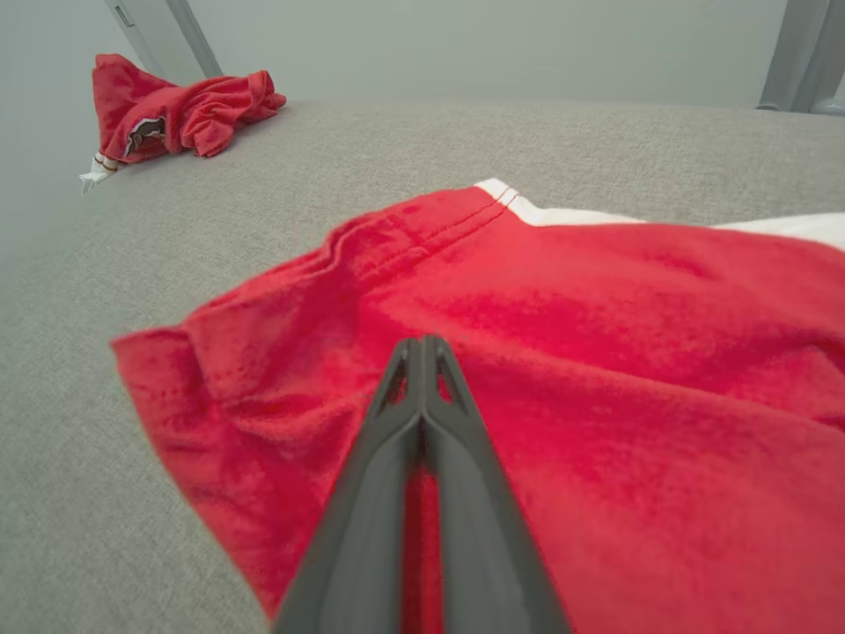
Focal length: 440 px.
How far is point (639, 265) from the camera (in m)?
0.13
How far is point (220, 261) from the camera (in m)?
0.26
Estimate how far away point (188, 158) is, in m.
0.40
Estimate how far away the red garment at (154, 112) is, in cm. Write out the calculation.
Actual span ≈ 13.6 cm
Opposite edges: (95, 106), (251, 123)
Apparent span = √((251 - 95)² + (123 - 106)²) = 157 px
Depth = focal length · actual span / apparent span = 440 · 13.6 / 157 = 38.1 cm
